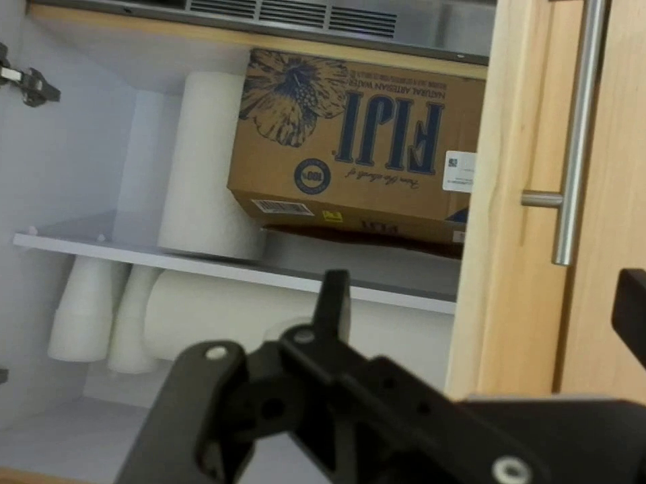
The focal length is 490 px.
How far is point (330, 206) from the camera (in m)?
0.630
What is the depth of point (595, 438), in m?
0.087
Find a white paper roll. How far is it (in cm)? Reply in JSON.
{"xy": [208, 227], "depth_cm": 74.0}
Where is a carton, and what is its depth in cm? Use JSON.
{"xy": [352, 173], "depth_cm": 62.3}
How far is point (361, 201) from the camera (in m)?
0.622
